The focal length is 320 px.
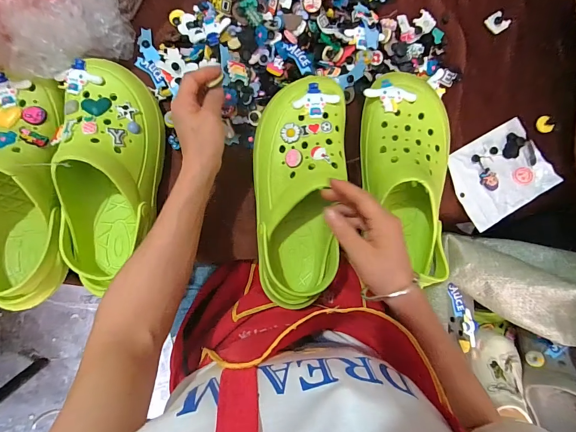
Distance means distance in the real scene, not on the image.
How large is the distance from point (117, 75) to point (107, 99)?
3.7cm

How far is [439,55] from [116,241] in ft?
1.759

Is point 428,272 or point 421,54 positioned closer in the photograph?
point 428,272

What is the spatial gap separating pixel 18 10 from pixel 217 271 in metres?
0.398

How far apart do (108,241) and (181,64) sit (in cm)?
26.0

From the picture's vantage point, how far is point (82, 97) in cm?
39.5

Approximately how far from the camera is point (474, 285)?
1.484 ft

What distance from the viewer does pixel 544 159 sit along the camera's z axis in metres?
0.480

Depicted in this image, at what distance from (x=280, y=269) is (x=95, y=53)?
384 millimetres

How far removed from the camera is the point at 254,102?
456 millimetres

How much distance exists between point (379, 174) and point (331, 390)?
25.4 cm

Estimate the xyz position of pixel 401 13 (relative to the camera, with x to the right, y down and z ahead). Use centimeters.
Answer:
(17.3, -30.9, 48.8)

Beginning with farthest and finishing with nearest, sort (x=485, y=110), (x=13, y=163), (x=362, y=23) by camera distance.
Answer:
(x=485, y=110)
(x=362, y=23)
(x=13, y=163)

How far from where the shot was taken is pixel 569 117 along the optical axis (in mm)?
481

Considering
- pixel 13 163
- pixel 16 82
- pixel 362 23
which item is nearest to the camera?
pixel 13 163

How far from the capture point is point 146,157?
407 mm

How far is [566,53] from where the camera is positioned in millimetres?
486

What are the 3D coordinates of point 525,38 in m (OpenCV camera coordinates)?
(0.368, -0.275, 0.496)

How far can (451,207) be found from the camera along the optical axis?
486mm

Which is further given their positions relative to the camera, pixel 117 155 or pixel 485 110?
pixel 485 110

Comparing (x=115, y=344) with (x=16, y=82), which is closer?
(x=115, y=344)

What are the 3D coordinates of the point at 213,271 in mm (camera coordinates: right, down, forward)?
(-119, 89, 514)

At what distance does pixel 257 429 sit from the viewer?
0.192m
